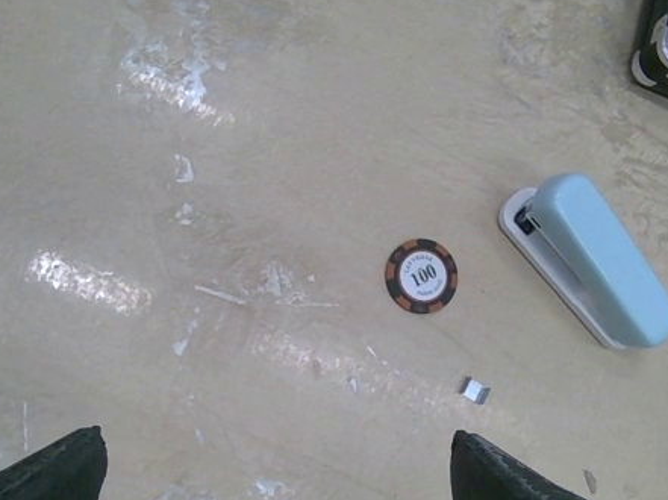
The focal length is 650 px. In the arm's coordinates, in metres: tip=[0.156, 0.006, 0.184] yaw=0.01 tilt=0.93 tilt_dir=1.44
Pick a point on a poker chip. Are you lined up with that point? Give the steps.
Poker chip: at (421, 276)
Where the gripper would land, going straight down: (224, 412)
Error right in the image ≈ 0.102 m
Error up in the image ≈ 0.072 m
Image right, in the arm's axes = (cos(yaw), sin(yaw)) = (cos(0.01), sin(0.01)) = (1.000, 0.010)
Image up, in the arm's axes = (-sin(yaw), cos(yaw)) = (-0.010, 1.000)
Move = error right × image right + error up × image up = 0.102 × (1.000, 0.010) + 0.072 × (-0.010, 1.000) = (0.101, 0.073) m
Goal = tip + move = (0.156, 0.006) + (0.101, 0.073) = (0.257, 0.079) m
Length of the move = √(0.101² + 0.073²) = 0.125 m
Lined up (within 0.02 m)? 0.125 ≥ 0.02, so no
